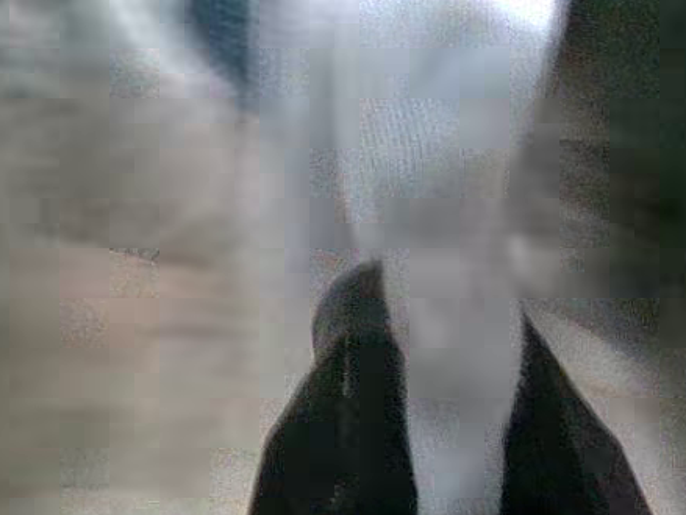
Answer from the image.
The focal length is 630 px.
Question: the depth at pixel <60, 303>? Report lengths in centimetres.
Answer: 103.1 cm

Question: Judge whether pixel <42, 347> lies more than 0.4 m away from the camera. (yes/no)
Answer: yes

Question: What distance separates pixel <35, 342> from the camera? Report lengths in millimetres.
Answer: 984 mm

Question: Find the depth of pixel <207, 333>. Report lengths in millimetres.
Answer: 956 mm

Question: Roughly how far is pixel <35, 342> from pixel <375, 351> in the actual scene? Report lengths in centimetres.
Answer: 104.2 cm

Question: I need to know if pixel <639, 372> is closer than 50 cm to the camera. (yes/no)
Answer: no

